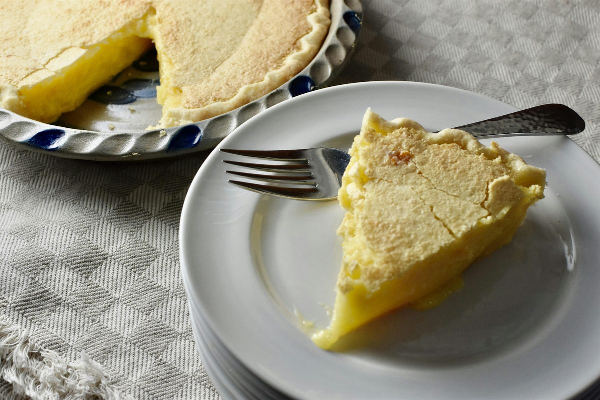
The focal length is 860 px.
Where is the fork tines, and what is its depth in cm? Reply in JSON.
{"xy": [275, 171], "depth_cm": 41.7}
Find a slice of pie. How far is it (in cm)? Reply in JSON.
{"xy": [420, 214], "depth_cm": 38.3}
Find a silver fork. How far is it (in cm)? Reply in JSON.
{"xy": [335, 161], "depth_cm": 43.1}
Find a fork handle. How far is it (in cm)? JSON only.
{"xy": [530, 122], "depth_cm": 43.7}
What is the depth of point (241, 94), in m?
0.513
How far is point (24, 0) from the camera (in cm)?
58.7
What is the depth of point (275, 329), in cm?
36.6
